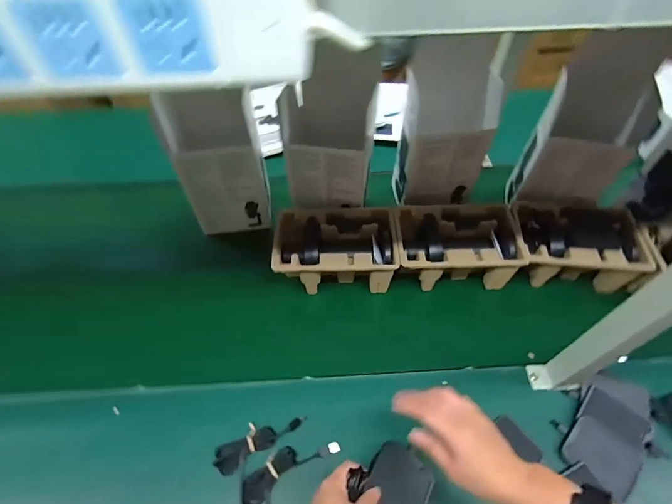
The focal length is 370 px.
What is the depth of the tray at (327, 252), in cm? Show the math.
Opposite edges: (271, 254), (398, 254)
Physical size ≈ 24.8 cm
Size in pixels = 398 - 271 = 127 px
Distance = focal length · physical size / size in pixels = 370 · 24.8 / 127 = 72.3 cm
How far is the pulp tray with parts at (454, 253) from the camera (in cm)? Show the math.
Opposite edges: (400, 261), (527, 260)
Physical size ≈ 24.8 cm
Size in pixels = √((527 - 400)² + (261 - 260)²) = 127 px
Distance = focal length · physical size / size in pixels = 370 · 24.8 / 127 = 72.3 cm
